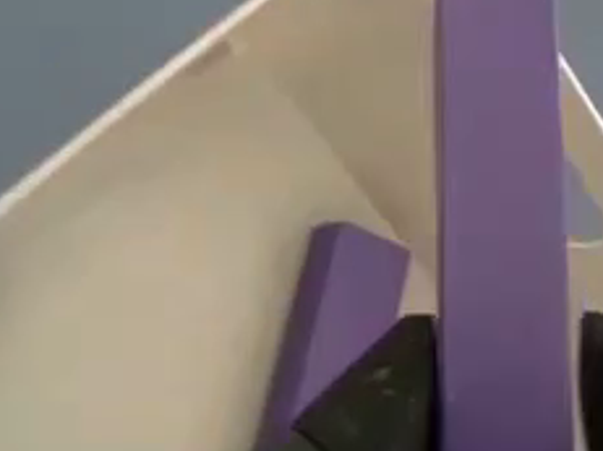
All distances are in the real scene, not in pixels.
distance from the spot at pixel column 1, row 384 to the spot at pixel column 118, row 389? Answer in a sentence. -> In the real scene, the spot at pixel column 1, row 384 and the spot at pixel column 118, row 389 are separated by 0.9 in, point to point.
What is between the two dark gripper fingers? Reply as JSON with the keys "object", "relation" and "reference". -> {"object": "purple bar", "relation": "between", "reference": "dark gripper fingers"}
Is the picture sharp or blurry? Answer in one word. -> Blurry
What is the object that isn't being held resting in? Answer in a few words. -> A cream-coloured open container
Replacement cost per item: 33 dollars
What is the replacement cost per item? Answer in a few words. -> 33 dollars
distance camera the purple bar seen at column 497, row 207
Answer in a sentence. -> From the lens, the purple bar seen at column 497, row 207 is about 3.6 in away.
